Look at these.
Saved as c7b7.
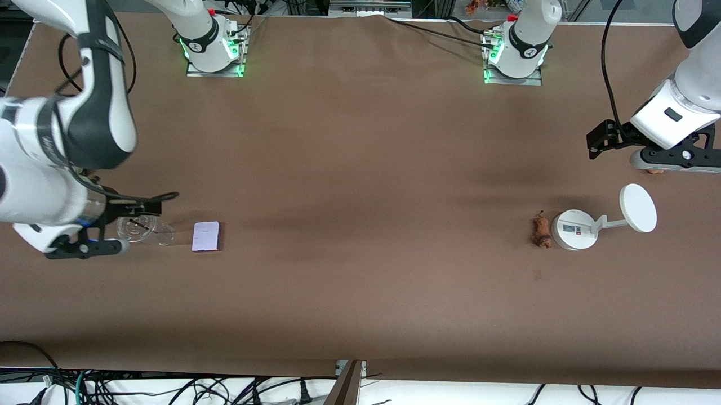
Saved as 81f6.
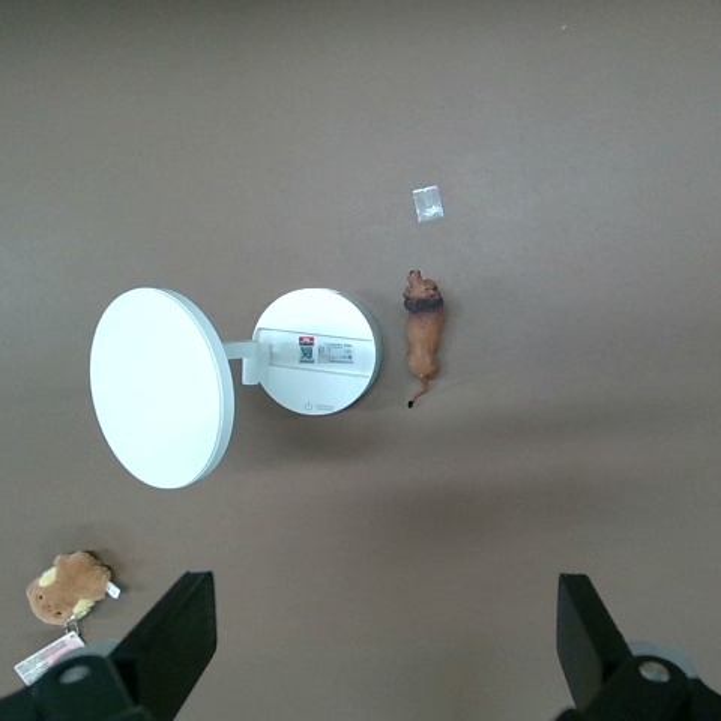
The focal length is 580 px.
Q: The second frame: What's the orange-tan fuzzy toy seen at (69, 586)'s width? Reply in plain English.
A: Around 3.3 inches across.
